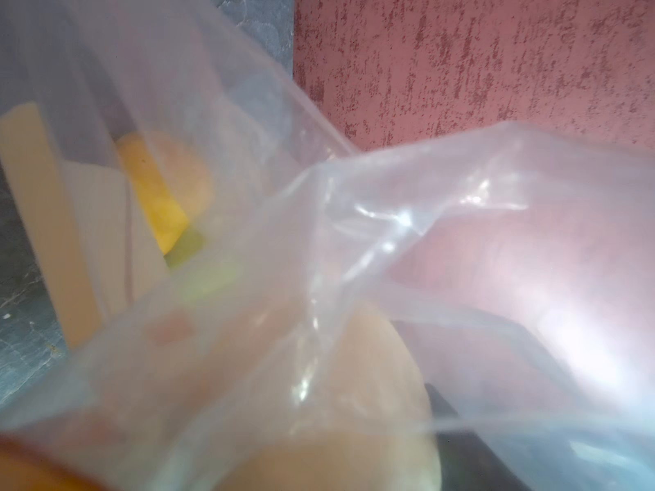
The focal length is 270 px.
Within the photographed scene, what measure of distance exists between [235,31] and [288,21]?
17.6 centimetres

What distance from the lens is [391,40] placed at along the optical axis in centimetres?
51.9

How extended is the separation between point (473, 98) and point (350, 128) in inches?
9.03

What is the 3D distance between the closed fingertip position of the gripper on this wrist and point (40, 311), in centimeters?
19.2

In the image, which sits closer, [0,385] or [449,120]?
[0,385]

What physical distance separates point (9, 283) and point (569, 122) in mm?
734

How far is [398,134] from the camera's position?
56.7 cm

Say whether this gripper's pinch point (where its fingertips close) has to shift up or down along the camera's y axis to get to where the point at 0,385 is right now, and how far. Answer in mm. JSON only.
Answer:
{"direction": "down", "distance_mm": 27}

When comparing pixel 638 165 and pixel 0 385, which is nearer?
pixel 0 385

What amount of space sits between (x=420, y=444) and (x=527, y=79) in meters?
0.619

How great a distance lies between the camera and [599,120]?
49.5cm

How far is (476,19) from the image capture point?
1.587ft

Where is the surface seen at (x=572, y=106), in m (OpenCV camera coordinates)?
(0.417, -0.222, 0.496)

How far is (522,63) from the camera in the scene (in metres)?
0.490

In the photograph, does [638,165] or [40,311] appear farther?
[638,165]

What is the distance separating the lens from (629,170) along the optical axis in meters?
0.471

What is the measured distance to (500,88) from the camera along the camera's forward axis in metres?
0.508

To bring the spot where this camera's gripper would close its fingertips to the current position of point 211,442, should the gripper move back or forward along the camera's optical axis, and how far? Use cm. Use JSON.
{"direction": "back", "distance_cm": 2.4}

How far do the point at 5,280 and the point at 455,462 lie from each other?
0.766 ft

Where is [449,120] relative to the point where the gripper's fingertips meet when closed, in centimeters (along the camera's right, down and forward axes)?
(23.6, -27.3, 44.5)

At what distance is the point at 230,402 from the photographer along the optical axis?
0.250 feet

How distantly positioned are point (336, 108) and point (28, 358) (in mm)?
572

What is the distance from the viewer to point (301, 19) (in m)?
0.542

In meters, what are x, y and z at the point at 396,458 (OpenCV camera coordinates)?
(0.017, 0.049, 0.069)

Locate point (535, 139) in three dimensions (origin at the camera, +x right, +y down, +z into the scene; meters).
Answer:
(0.368, -0.176, 0.513)
